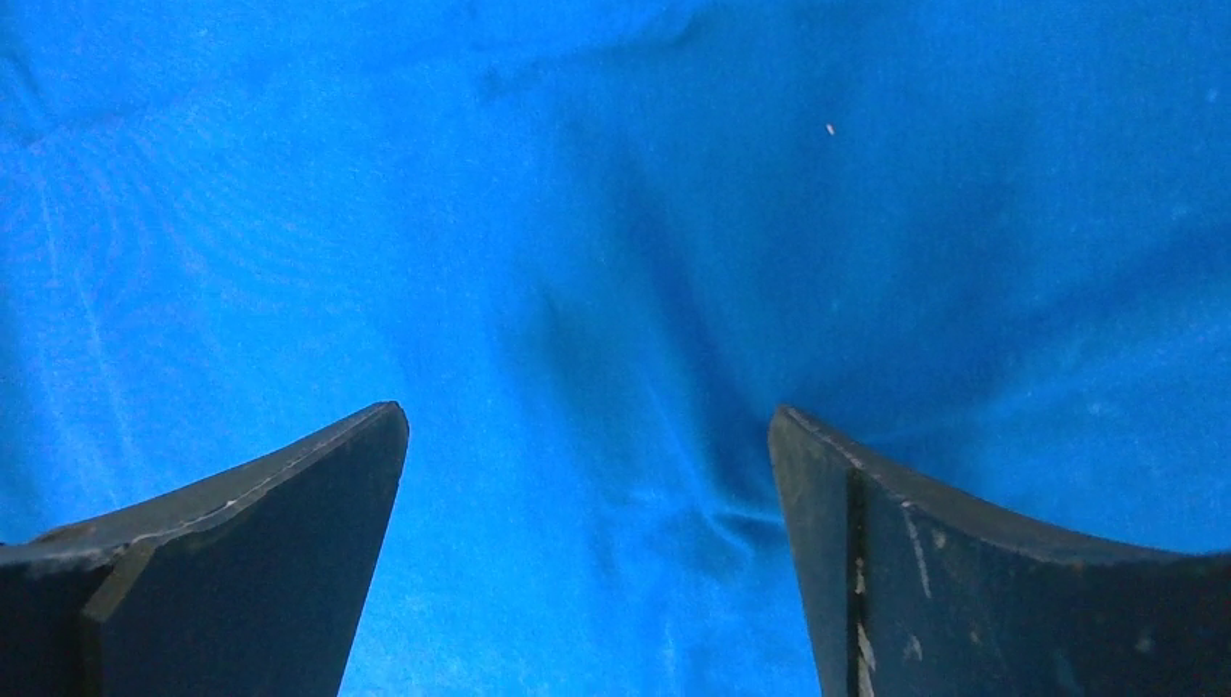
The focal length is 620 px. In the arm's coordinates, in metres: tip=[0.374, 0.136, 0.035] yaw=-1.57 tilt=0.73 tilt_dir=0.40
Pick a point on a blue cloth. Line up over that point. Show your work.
Blue cloth: pixel (591, 224)
Spot straight below the gripper: (612, 396)
Error right in the image ≈ -0.005 m
Error up in the image ≈ 0.046 m
Image right, in the arm's axes = (cos(yaw), sin(yaw)) = (cos(-1.57), sin(-1.57)) = (0.001, -1.000)
Image up, in the arm's axes = (-sin(yaw), cos(yaw)) = (1.000, 0.001)
Move = error right × image right + error up × image up = -0.005 × (0.001, -1.000) + 0.046 × (1.000, 0.001) = (0.046, 0.005) m
New position = tip + move = (0.374, 0.136) + (0.046, 0.005) = (0.420, 0.141) m
Length of the move = √(0.046² + 0.005²) = 0.046 m
Lined up before the move (within 0.02 m)? 0.046 ≥ 0.02, so no
